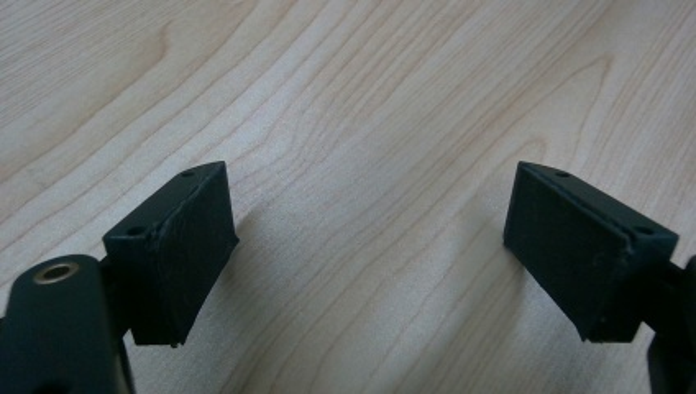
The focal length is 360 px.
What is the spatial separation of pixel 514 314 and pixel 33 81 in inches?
7.09

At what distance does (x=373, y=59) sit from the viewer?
134 millimetres

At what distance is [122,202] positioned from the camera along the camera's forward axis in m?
0.111

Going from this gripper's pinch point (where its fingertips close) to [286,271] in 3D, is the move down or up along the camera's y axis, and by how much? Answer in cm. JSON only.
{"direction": "down", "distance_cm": 2.6}

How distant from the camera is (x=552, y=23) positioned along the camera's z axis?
0.468 ft

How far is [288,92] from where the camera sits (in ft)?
0.418

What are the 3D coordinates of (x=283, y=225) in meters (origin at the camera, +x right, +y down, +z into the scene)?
(-0.020, 0.009, 0.108)

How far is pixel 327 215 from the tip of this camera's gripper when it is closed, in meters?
0.015

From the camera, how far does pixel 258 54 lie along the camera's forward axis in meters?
0.134

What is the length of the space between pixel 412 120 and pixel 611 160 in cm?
6.8

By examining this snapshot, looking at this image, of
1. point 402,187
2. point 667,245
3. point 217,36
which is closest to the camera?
point 667,245

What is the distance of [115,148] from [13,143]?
0.035 meters

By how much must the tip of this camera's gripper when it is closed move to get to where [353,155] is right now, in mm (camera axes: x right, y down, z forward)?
(-3, -9, 10)

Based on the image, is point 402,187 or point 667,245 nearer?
point 667,245

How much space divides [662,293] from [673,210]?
68 mm

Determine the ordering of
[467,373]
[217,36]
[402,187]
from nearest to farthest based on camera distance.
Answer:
[467,373] → [402,187] → [217,36]

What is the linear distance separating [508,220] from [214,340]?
88mm

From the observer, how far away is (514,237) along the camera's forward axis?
0.328 ft

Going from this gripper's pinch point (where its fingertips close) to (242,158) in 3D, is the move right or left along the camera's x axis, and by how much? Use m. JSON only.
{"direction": "left", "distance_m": 0.040}

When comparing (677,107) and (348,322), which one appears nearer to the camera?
(348,322)

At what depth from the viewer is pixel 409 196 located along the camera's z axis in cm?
11.2

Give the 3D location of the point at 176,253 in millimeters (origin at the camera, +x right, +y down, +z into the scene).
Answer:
(-34, 11, 69)

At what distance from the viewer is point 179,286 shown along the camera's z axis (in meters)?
0.071

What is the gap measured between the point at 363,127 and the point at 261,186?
0.130 ft

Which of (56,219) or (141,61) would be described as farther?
(141,61)

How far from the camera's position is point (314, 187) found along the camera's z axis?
113 millimetres

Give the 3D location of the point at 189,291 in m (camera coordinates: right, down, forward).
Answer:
(-0.033, 0.020, 0.074)
